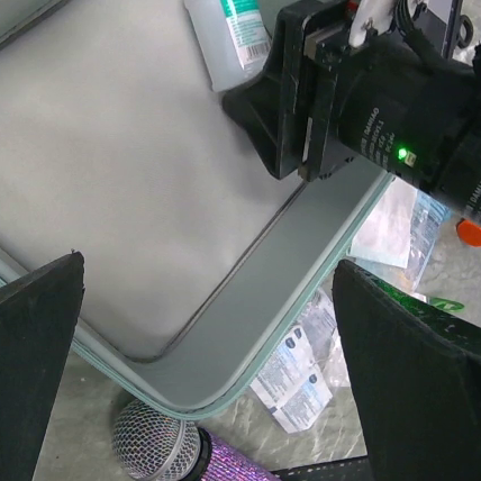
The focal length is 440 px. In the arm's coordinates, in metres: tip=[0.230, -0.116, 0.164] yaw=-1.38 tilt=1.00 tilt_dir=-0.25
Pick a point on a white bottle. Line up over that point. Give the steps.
White bottle: at (221, 3)
Spot straight below the gripper: (84, 238)
Offset right in the image ≈ 0.073 m
Offset up in the image ≈ 0.149 m
Image right, in the arm's axes = (cos(yaw), sin(yaw)) = (cos(-1.38), sin(-1.38)) = (0.190, -0.982)
Image up, in the arm's axes = (-sin(yaw), cos(yaw)) = (0.982, 0.190)
Move = offset right * image right + offset up * image up = 0.073 * (0.190, -0.982) + 0.149 * (0.982, 0.190) = (0.160, -0.043) m
Target = tip + move = (0.230, -0.116) + (0.160, -0.043) = (0.390, -0.159) m
Length of the move = sqrt(0.160^2 + (-0.043)^2) = 0.166 m
Lined up to begin with (within 0.02 m)? 0.166 >= 0.02, so no
